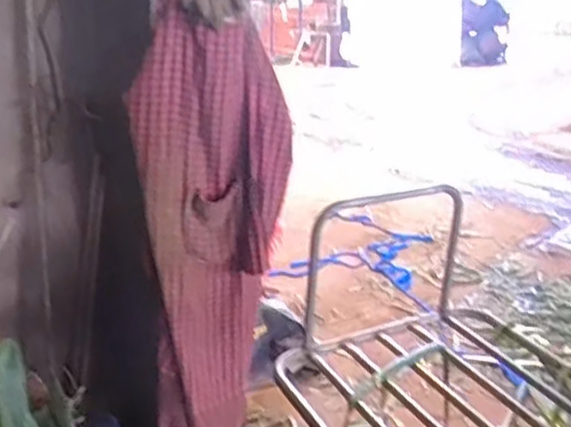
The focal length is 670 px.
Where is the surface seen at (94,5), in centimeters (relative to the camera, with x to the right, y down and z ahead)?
(-49.6, -54.0, 171.9)

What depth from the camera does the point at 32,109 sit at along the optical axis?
5.466ft

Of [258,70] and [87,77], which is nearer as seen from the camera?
[258,70]

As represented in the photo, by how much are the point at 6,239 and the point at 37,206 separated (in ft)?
0.445

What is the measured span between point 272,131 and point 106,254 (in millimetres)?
727

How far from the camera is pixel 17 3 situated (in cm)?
162.7

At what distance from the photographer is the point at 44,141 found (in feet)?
5.519

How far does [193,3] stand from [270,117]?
315 millimetres

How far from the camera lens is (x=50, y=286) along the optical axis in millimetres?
1728

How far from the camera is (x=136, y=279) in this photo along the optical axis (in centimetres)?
197.0

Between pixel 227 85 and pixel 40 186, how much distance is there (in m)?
0.611

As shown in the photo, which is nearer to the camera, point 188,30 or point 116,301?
point 188,30

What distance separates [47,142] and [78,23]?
320mm

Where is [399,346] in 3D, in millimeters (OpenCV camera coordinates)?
(347, 408, 2040)

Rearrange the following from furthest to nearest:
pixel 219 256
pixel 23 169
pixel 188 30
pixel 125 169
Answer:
pixel 125 169, pixel 23 169, pixel 219 256, pixel 188 30

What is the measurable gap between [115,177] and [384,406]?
56.91 inches

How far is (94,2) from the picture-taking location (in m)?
1.712

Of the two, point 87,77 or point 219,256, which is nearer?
point 219,256

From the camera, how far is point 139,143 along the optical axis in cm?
134.5

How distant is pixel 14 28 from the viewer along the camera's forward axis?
1640 millimetres

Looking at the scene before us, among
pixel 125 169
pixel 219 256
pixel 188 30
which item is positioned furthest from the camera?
pixel 125 169

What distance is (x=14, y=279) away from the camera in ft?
5.693

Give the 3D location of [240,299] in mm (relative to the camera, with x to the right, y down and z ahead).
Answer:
(-106, 199, 1543)
